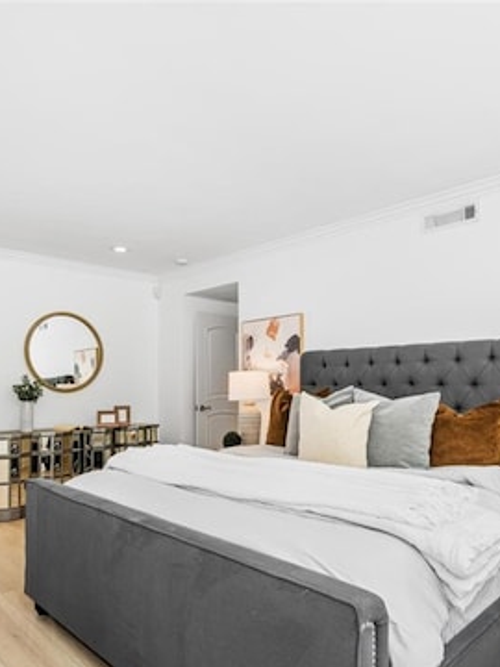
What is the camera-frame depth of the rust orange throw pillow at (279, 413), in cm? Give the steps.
Edges: (283, 388), (273, 446)
Physical span across the view ≈ 40.9 cm
Span in the image = √((283 − 273)² + (446 − 388)²) = 59 px
Focal length ≈ 500 px
Distance = focal length × physical span ÷ span in the image = 500 × 40.9 ÷ 59 = 346.6 cm
